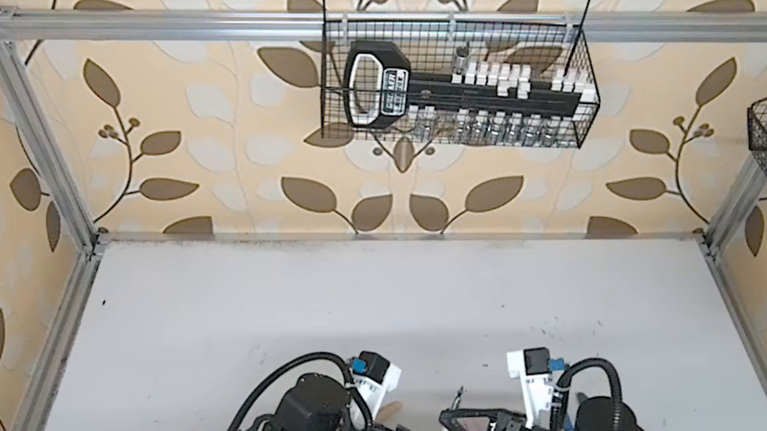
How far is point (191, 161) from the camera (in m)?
1.131
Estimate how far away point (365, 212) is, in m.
1.219
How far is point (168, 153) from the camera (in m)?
1.117
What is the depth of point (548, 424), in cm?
74.9
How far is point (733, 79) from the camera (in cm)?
100.7
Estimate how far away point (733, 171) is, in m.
1.147
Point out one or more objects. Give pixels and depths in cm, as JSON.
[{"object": "black white tool in basket", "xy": [380, 85], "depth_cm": 84.6}]
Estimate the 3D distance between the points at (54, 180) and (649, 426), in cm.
105.0
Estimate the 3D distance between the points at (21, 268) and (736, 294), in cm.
123.7
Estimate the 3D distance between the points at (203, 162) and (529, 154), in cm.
55.8
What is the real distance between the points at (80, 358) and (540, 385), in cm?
73.7
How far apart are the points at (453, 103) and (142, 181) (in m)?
0.600
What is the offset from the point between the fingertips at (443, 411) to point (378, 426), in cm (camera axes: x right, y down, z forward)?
-8.0, 0.7, -5.9
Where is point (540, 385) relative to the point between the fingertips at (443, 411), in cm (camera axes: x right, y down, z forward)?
10.4, -3.7, -4.9
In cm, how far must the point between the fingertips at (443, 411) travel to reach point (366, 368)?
12.3
